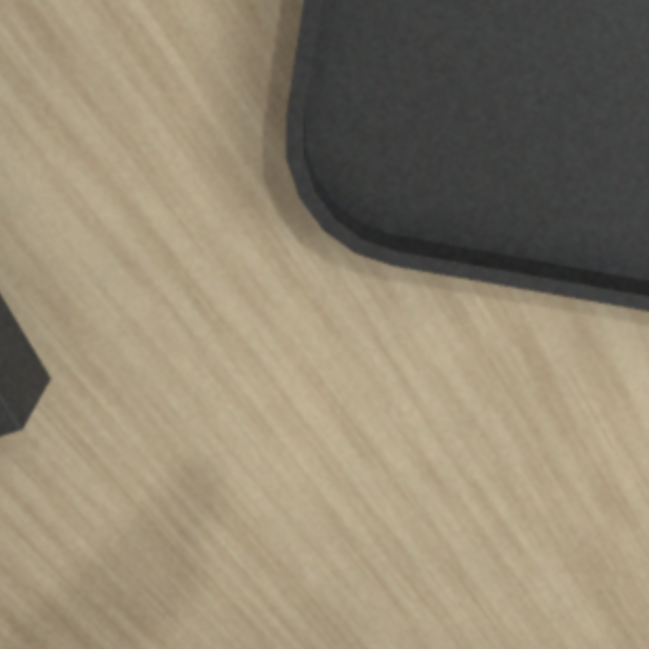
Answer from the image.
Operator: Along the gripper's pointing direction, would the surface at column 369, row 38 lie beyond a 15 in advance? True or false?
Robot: false
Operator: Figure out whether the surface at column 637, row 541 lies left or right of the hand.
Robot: Right for the surface at column 637, row 541.
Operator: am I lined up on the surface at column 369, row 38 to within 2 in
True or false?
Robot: true
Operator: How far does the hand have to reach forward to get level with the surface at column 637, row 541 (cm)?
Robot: Still 20.2 cm.
